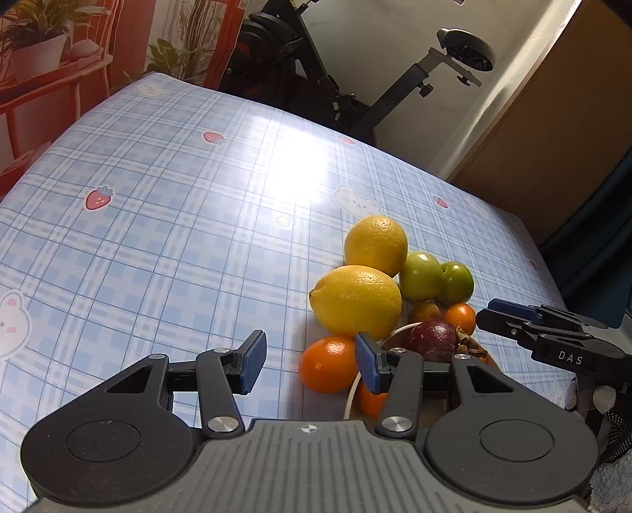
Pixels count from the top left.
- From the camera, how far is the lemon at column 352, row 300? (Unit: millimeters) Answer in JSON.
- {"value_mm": 187}
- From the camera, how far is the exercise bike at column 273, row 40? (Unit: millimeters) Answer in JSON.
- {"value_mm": 842}
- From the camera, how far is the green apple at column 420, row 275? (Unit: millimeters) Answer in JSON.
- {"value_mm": 243}
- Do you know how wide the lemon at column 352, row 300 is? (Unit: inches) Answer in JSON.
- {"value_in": 2.5}
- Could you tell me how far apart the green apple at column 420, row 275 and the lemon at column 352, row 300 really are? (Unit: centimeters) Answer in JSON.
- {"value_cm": 8.9}
